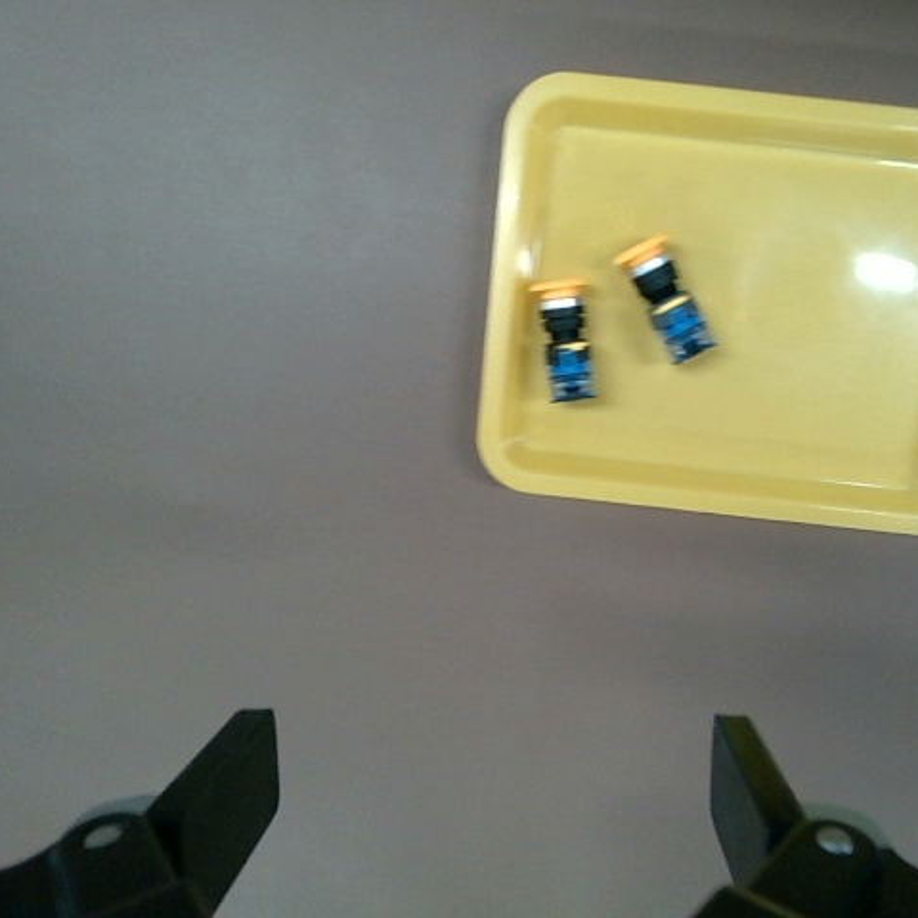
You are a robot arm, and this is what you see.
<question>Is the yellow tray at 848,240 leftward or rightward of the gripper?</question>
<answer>Right</answer>
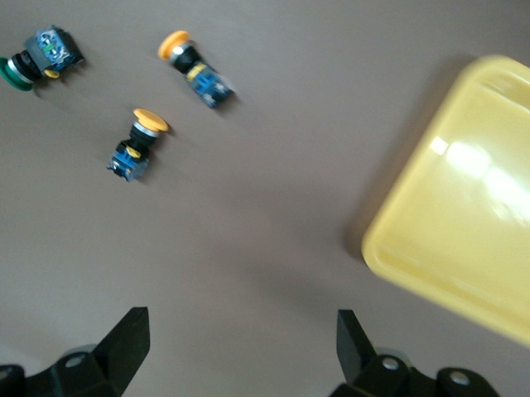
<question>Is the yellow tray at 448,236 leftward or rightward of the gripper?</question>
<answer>Right</answer>
